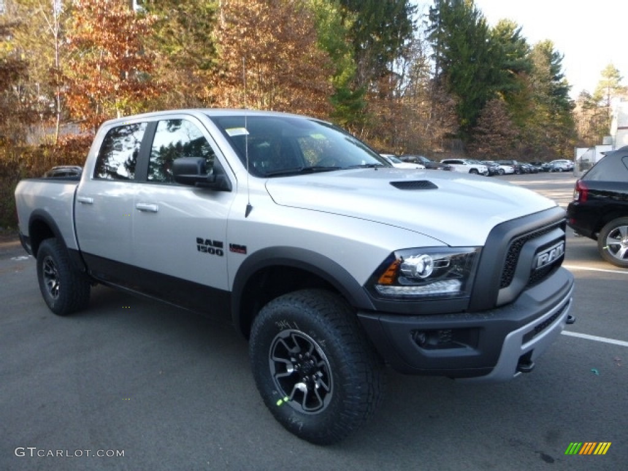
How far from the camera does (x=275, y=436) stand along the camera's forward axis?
3084 millimetres

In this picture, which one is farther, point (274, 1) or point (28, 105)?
point (274, 1)

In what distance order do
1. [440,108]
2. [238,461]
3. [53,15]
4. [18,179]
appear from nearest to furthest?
[238,461], [18,179], [53,15], [440,108]

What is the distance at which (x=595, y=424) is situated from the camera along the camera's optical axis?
10.4 ft

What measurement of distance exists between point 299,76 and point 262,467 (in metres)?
17.8

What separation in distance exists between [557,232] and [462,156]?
5684cm

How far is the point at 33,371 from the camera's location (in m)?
4.03

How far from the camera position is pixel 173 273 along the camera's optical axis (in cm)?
375

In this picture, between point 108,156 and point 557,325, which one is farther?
point 108,156

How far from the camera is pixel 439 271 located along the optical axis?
252cm

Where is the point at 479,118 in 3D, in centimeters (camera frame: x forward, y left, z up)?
(5719, -1818, 1280)

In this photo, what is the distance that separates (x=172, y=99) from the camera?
19719 mm

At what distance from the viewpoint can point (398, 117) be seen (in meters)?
43.6

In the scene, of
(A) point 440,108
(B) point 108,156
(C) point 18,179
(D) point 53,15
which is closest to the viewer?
(B) point 108,156

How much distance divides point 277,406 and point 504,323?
1.40 metres

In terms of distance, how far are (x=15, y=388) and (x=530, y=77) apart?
69.4 metres

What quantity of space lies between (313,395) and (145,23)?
1316 cm

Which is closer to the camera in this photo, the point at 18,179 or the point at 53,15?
the point at 18,179

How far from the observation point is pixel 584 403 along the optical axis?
3.42m

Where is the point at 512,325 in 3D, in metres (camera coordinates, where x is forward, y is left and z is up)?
(2.52, -0.96, -0.43)

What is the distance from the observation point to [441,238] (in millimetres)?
2533

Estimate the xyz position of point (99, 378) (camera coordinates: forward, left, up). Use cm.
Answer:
(388, 160, -107)

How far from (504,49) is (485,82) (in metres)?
5.83
